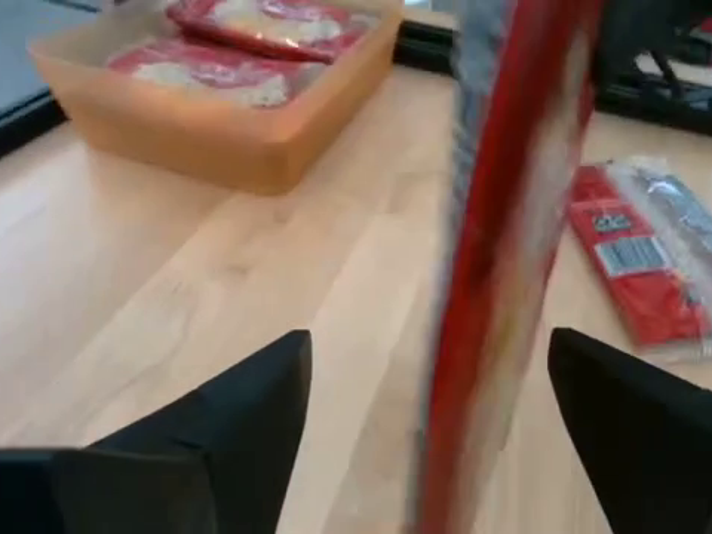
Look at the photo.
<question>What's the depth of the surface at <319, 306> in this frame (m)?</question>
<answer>0.264 m</answer>
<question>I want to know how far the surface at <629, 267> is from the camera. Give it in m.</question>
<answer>0.276 m</answer>
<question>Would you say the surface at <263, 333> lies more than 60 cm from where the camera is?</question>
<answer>No</answer>
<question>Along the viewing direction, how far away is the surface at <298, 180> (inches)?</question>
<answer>13.2 in</answer>
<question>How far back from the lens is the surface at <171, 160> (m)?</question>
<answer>0.334 m</answer>
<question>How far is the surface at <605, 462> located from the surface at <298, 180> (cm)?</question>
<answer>28.5 cm</answer>
